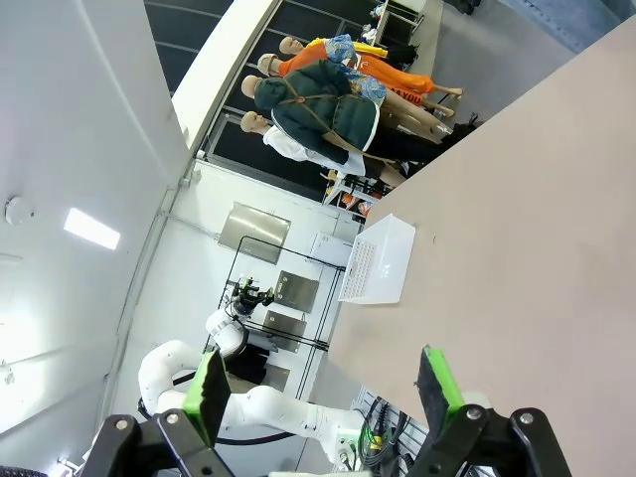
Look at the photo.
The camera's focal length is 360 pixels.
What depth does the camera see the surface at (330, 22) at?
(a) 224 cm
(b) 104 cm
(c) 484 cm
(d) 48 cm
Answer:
c
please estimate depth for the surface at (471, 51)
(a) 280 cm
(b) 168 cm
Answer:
a
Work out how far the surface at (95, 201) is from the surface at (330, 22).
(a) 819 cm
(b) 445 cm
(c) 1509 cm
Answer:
b
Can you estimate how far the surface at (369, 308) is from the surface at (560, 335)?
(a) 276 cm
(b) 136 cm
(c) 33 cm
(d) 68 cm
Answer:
d
